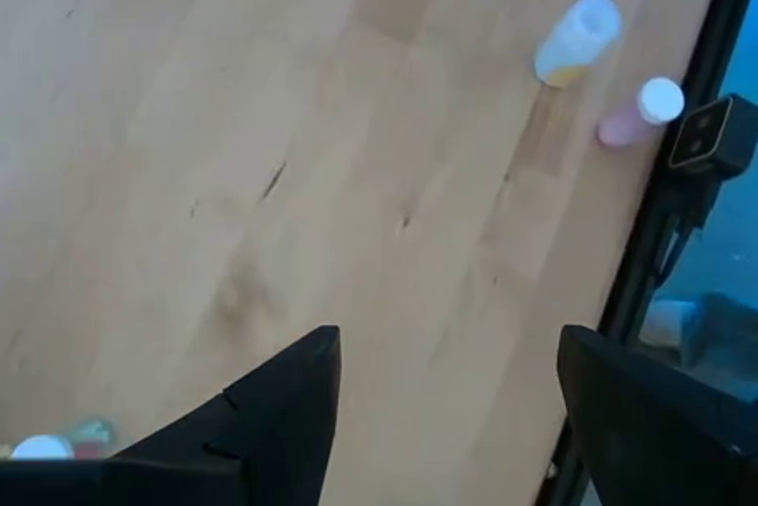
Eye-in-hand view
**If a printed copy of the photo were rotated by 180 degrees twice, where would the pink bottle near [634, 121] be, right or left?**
right

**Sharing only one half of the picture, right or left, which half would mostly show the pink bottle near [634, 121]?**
right

